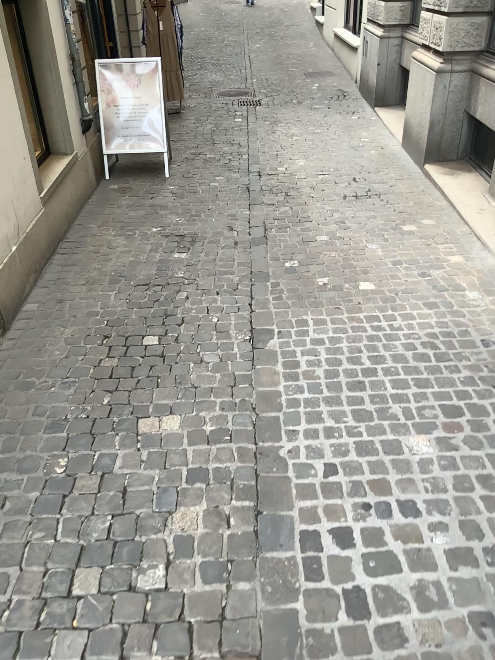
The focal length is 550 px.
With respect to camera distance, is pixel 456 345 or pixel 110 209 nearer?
pixel 456 345

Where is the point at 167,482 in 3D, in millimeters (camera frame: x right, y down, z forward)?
(-305, 617, 2127)

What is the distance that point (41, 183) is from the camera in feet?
13.0

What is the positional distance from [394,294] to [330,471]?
1549mm

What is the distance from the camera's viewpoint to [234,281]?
360cm

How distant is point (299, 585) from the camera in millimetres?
1737

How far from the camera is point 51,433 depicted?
2361 millimetres

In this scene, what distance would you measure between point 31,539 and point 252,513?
0.78m

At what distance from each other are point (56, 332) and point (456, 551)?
2.28 metres

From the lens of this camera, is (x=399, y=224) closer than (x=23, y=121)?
No

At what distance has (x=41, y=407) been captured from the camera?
251 centimetres

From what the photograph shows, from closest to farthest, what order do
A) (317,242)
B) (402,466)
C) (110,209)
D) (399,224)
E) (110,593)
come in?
(110,593) → (402,466) → (317,242) → (399,224) → (110,209)

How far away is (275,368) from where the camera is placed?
2746 mm

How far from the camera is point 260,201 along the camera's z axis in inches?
194

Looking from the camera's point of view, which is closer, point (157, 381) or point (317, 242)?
point (157, 381)

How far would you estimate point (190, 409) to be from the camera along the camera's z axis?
8.18ft

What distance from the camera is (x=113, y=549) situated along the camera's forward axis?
187cm

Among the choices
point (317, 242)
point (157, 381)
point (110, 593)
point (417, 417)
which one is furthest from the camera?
point (317, 242)

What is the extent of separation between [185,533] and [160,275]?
2097 mm

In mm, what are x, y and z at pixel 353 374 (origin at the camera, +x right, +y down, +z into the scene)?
(523, 250, 2686)

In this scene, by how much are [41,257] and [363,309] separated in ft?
7.36

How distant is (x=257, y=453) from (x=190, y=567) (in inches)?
22.4

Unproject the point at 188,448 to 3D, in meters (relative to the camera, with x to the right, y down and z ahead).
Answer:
(-0.24, 0.52, 2.28)
